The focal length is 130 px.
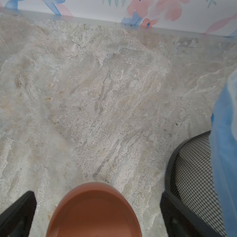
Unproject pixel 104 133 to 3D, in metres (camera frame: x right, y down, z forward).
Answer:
(-0.027, 0.026, 0.246)

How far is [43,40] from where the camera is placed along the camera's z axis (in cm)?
28.5

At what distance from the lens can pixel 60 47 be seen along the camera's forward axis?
11.34 inches

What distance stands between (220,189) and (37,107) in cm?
27.0

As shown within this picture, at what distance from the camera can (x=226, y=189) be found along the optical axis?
4.12 inches

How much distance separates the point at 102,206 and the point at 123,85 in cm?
22.2

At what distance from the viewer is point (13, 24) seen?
0.933ft

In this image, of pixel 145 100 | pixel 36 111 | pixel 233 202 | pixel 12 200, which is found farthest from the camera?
pixel 145 100

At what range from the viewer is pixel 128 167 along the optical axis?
9.32 inches

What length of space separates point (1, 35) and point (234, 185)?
444 mm

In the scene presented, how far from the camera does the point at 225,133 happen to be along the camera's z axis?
11.5 centimetres

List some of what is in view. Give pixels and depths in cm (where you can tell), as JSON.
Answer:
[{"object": "dark mesh bin", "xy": [194, 174]}, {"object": "rust-red lid", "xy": [94, 211], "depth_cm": 10.8}]

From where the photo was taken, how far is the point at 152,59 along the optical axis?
323mm

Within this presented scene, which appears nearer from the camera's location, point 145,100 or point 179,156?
point 179,156

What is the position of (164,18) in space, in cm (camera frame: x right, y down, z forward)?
(11.5, -24.0, 36.6)

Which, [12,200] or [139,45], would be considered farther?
[139,45]

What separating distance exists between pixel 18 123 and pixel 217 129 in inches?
11.08

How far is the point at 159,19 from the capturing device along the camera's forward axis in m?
0.36
